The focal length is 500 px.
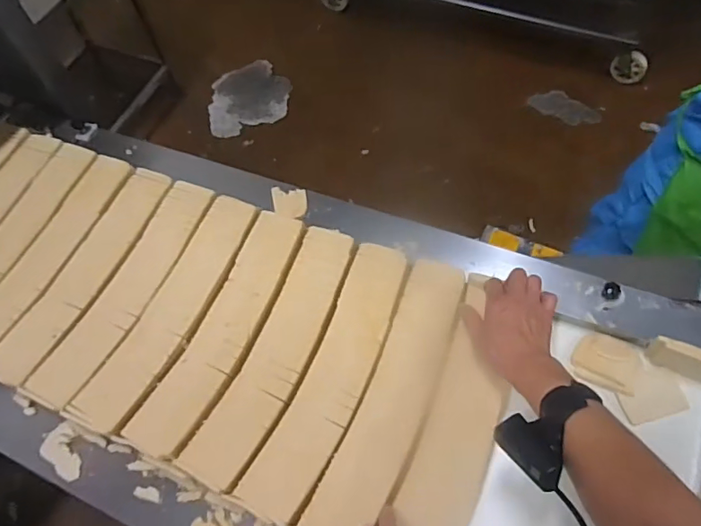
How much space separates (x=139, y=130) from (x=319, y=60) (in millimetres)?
974

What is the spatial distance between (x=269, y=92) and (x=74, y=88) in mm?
755

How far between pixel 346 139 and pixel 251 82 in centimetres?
50.9

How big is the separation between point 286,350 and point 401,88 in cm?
223.6

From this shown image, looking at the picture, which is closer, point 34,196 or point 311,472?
point 311,472

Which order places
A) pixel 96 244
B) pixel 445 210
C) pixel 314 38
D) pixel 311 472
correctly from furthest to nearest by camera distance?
pixel 314 38 → pixel 445 210 → pixel 96 244 → pixel 311 472

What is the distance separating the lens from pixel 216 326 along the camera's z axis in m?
0.72

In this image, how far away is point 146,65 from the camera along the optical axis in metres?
2.20

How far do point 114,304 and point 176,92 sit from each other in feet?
6.10

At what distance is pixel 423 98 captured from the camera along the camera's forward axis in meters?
2.62

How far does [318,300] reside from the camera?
697mm

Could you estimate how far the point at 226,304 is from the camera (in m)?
0.73

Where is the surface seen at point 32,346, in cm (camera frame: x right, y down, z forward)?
(-44.9, 11.9, 76.1)

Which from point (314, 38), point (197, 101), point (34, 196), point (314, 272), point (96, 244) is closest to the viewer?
point (314, 272)

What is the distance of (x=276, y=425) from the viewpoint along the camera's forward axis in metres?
0.63

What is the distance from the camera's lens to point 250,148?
2196 mm

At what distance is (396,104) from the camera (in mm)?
2545

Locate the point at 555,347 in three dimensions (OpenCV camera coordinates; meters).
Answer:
(0.279, 0.116, 0.664)

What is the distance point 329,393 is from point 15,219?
0.65 m

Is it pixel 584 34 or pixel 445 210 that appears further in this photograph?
pixel 584 34

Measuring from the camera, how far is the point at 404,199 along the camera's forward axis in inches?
82.13

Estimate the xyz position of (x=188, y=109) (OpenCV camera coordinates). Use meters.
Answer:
(-0.721, -0.690, 2.330)
